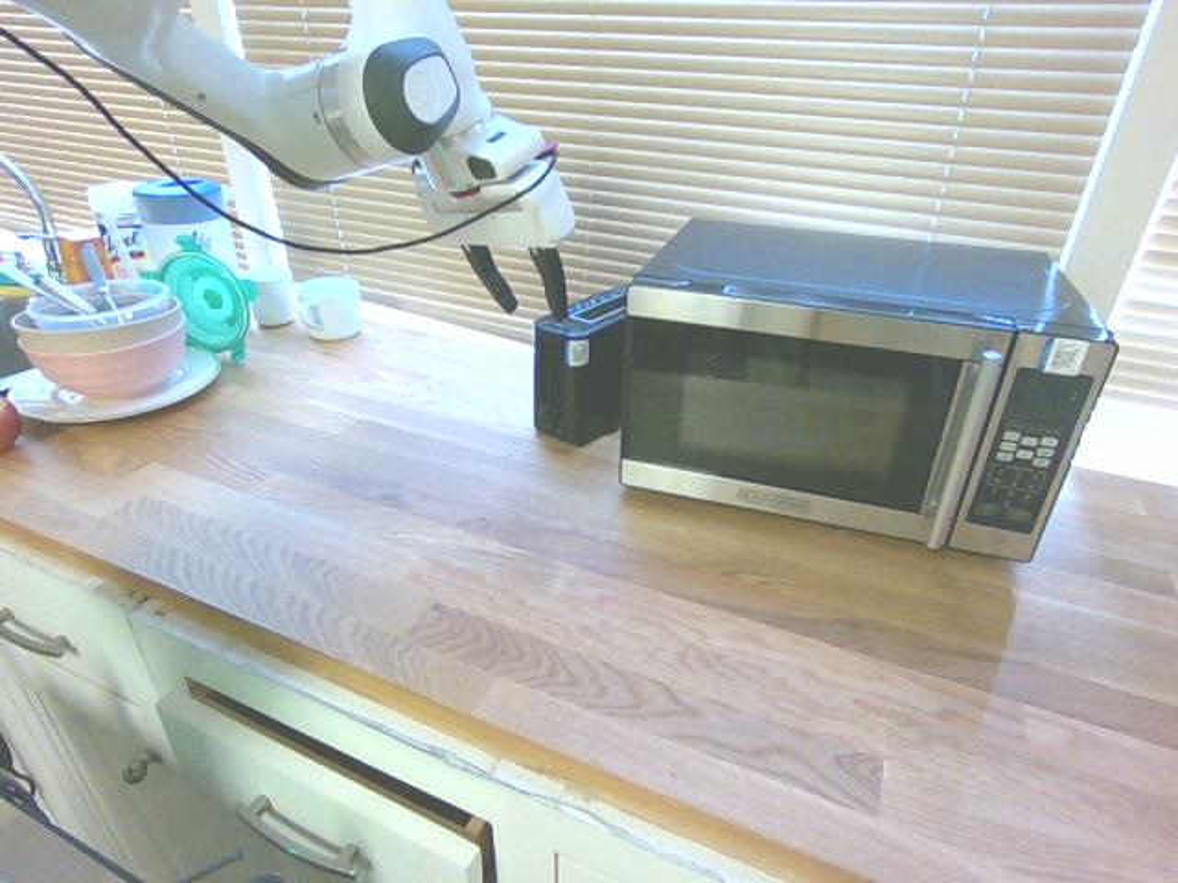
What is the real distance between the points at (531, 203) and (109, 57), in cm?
32.8
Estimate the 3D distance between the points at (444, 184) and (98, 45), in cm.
30.2
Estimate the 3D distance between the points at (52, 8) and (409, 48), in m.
0.243
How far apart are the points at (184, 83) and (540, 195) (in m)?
0.290
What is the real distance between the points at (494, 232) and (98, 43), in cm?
36.9
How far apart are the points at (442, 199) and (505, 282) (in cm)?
11.6
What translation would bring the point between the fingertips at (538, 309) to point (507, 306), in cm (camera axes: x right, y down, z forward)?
-3.8, -0.7, 1.7
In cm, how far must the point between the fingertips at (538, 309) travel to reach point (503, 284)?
5.1
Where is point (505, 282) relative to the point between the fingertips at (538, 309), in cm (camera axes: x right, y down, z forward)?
-3.9, -3.3, 0.7
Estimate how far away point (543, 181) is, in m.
0.675
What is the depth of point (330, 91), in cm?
57.0
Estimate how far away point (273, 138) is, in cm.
60.8
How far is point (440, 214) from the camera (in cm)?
78.7
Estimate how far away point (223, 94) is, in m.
0.563
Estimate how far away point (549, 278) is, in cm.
75.9
